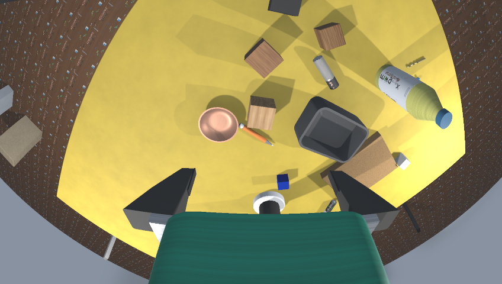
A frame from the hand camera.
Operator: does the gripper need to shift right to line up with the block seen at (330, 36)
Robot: yes
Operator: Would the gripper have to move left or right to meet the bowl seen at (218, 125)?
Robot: left
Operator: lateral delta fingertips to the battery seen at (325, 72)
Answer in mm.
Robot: 132 mm to the right
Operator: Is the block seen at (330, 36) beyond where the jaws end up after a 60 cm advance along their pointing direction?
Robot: no
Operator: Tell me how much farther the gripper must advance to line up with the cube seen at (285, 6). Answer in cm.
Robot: 25.0 cm
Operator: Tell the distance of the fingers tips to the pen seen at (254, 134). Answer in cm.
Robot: 32.6 cm
